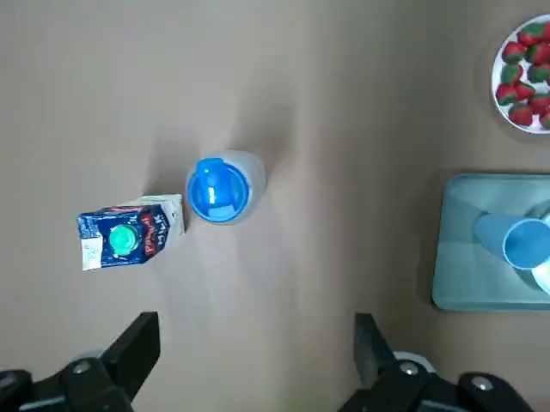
The surface at 356,167 and the surface at 307,209 are 112 millimetres apart.
Straight-line distance, the surface at 53,229 to the surface at 342,394: 627 millimetres.
The surface at 369,94 and the surface at 427,97 sit about 101 millimetres from each other.
Looking through the camera, the surface at 307,209 is about 592 millimetres away.
As far as I can tell, the surface at 53,229 is 592 millimetres from the camera.
In camera coordinates, the surface at 427,97 has a depth of 564 millimetres.
Looking through the camera, the surface at 342,394 is about 654 millimetres away.
In camera coordinates, the surface at 356,167 has a depth of 582 millimetres.
